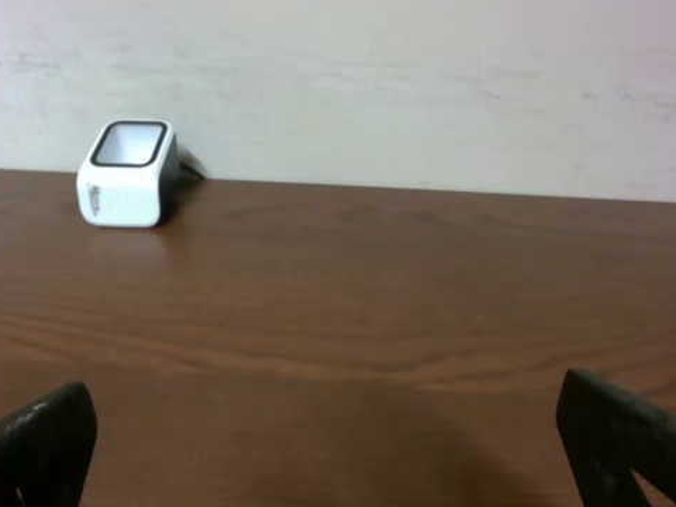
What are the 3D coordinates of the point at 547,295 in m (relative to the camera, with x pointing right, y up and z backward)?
(0.187, -0.037, -0.417)

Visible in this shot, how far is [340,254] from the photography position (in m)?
0.461

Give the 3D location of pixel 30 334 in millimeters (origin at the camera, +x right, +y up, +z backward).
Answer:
(-239, -63, -340)

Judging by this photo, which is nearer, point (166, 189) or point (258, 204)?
point (166, 189)

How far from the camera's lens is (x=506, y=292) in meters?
0.419

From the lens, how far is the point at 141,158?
0.480m

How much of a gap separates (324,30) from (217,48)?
5.00 inches

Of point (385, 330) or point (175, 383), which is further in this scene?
point (385, 330)

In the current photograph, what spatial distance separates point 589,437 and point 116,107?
0.620 m

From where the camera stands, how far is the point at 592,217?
0.553 m

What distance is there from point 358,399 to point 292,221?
0.843ft

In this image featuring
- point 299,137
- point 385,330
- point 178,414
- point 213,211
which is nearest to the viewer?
point 178,414

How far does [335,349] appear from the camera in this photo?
345 mm

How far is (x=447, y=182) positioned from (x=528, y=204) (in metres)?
0.103

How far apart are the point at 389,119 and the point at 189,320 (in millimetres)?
346

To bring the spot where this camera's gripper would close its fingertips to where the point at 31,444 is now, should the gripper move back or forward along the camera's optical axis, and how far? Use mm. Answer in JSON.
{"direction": "back", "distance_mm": 23}

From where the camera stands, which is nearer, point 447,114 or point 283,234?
point 283,234

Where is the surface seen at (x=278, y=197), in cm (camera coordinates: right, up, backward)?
(-7.5, 6.9, -56.6)

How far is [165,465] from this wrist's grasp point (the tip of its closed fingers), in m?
0.208

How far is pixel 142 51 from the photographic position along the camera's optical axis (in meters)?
0.529

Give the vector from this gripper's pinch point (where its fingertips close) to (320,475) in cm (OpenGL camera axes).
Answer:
(-0.5, -9.2, -16.4)

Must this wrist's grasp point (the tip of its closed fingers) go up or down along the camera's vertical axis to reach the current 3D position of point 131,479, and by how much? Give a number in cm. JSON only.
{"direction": "down", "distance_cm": 9.2}

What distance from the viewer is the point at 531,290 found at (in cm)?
42.1

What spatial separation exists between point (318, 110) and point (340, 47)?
7.6cm

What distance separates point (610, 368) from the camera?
1.127 ft

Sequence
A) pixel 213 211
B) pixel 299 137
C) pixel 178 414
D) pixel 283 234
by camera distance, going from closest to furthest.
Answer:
pixel 178 414
pixel 283 234
pixel 213 211
pixel 299 137

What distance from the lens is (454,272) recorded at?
44.2 cm
